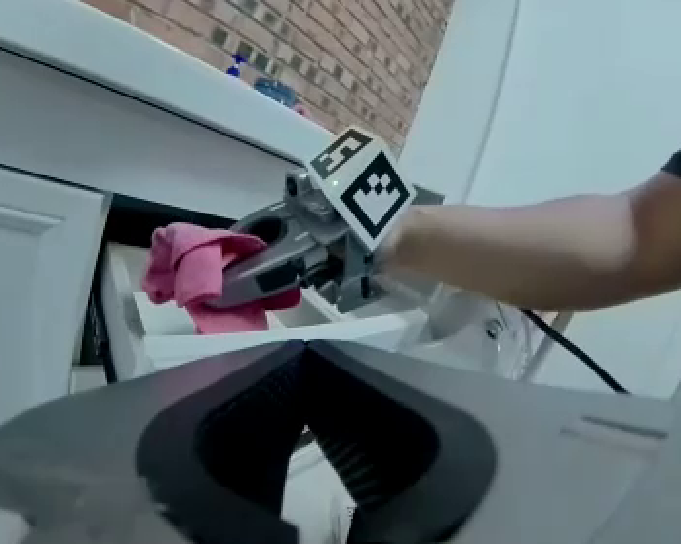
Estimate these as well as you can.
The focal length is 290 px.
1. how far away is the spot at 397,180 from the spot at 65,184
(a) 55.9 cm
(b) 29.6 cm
b
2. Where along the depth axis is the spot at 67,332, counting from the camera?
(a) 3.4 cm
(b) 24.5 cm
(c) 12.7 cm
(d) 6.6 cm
b
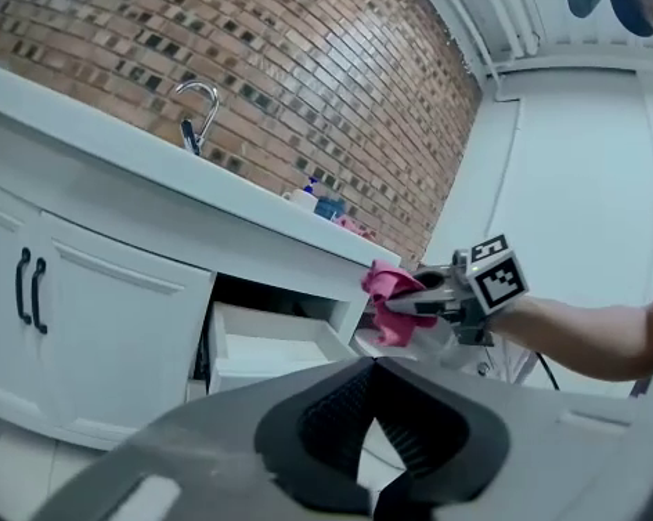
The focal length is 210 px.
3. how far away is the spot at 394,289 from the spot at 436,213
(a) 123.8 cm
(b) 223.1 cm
a
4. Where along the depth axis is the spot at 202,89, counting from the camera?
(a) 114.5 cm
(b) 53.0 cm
b
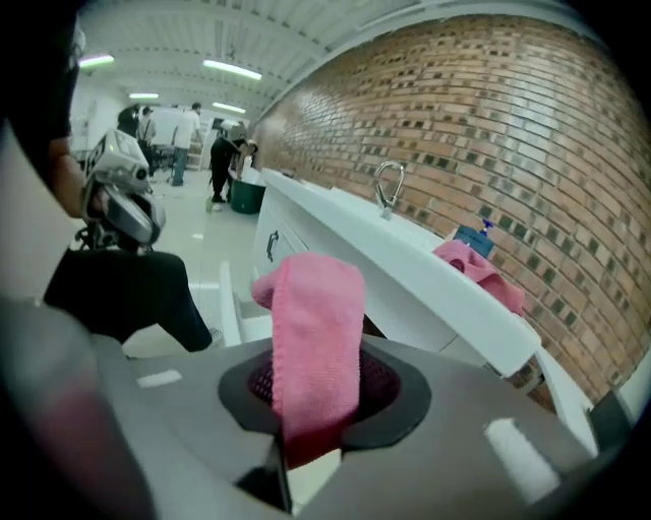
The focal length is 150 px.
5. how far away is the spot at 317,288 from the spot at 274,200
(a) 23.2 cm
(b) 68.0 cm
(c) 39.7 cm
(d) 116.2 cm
b
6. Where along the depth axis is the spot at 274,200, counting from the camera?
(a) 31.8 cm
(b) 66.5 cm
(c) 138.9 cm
b
